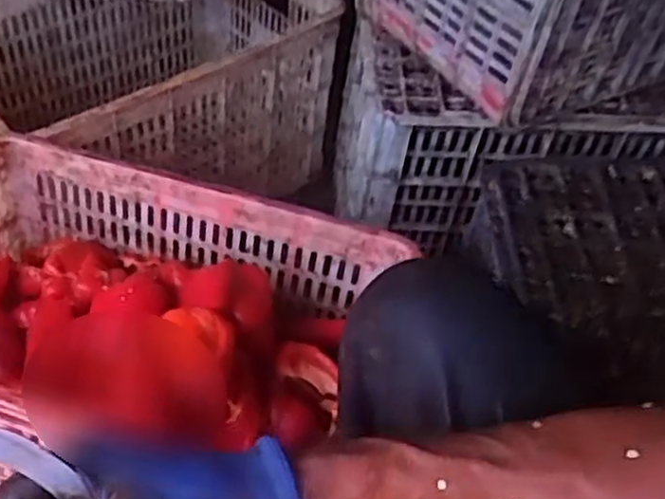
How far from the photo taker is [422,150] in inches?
39.25

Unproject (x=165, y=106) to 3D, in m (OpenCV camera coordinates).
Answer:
(-0.219, -0.183, 0.991)

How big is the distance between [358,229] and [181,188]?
19.6cm

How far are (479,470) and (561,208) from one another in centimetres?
54.5

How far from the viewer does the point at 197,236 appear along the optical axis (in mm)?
872

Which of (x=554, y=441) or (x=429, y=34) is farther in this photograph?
(x=429, y=34)

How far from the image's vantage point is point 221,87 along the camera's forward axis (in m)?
1.059

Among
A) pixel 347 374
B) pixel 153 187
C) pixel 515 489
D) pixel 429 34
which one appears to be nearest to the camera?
pixel 515 489

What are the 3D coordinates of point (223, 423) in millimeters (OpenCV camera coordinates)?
(-103, 165, 695)

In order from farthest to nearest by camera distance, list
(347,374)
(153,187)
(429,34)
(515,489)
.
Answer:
1. (429,34)
2. (153,187)
3. (347,374)
4. (515,489)

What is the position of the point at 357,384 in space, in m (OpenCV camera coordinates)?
(0.014, 0.086, 0.480)

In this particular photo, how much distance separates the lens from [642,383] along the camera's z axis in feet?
2.315

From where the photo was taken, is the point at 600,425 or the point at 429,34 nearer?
the point at 600,425

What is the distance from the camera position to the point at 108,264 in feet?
2.941

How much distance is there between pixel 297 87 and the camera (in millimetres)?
1165

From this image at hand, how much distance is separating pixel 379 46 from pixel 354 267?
36.2cm

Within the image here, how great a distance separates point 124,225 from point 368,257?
0.295 metres

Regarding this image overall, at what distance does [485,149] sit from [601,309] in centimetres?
30.2

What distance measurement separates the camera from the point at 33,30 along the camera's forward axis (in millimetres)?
1191

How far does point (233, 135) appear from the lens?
1.146 meters

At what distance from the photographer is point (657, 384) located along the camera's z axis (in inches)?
28.02

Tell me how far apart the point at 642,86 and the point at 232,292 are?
0.559m
